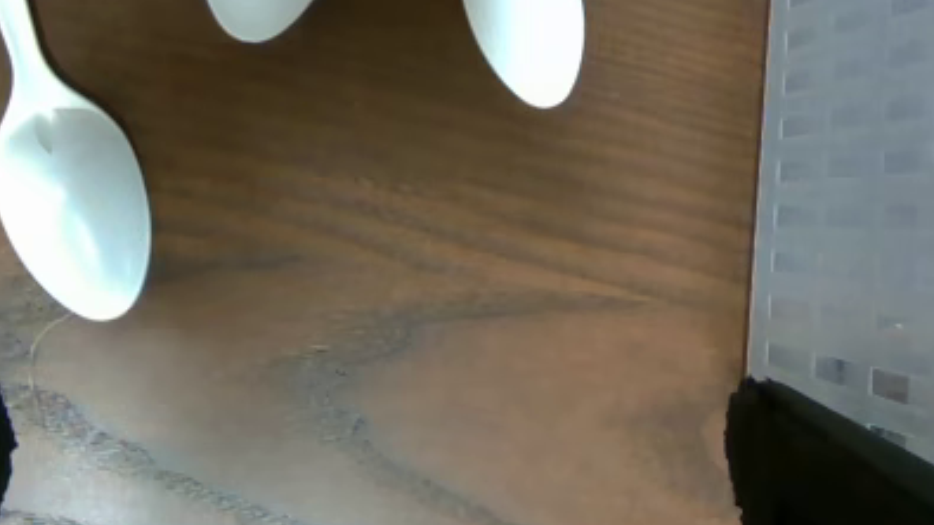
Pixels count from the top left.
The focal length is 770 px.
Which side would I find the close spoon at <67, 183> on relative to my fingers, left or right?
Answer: Left.
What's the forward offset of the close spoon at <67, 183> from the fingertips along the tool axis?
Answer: 10.3 cm.
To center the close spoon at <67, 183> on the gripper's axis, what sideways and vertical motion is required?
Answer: 7.5 cm to the left / 2.3 cm down.
